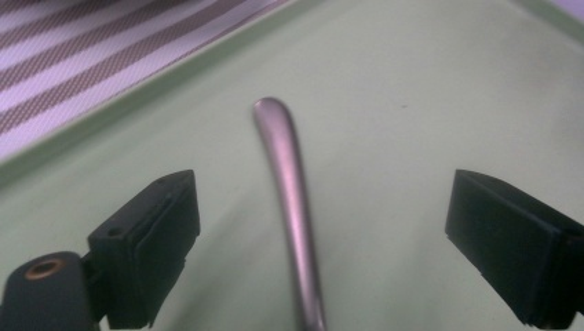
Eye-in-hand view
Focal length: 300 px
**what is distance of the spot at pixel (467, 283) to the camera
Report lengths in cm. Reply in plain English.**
About 13.7 centimetres from the camera.

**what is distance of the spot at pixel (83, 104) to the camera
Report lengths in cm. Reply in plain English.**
About 14.5 centimetres from the camera.

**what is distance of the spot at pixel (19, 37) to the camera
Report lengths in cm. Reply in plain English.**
About 15.6 centimetres from the camera.

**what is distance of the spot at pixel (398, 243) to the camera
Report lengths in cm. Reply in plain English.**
About 13.9 centimetres from the camera.

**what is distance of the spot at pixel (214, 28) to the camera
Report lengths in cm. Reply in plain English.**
About 18.0 centimetres from the camera.

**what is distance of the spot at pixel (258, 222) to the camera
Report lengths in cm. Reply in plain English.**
About 13.2 centimetres from the camera.

